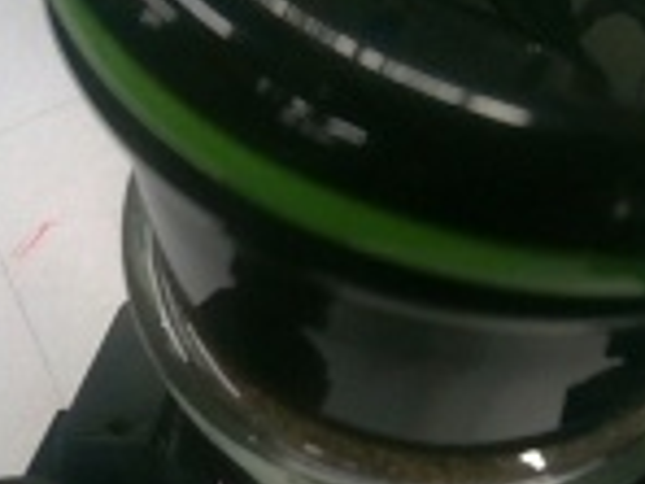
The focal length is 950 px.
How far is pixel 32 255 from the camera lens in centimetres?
24.6

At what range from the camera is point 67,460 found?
2.86 inches

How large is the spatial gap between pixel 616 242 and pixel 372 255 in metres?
0.01

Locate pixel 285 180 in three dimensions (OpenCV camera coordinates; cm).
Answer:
(-0.2, -0.3, 4.4)

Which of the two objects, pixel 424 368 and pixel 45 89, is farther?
pixel 45 89

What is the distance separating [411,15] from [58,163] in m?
0.23

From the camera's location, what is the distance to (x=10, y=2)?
11.69 inches

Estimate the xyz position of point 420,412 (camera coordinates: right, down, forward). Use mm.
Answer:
(6, 11, 60)

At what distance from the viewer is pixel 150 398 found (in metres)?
0.08

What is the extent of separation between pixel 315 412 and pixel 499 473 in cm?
1.4

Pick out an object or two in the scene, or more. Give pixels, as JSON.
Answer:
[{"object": "jar", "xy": [472, 320]}]

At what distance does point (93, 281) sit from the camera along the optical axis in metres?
0.24

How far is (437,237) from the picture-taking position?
43 millimetres

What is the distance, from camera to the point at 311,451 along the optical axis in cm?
6.6

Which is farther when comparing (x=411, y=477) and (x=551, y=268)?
(x=411, y=477)

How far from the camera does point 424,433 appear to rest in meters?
0.06

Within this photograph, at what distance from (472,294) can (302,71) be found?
1.3cm
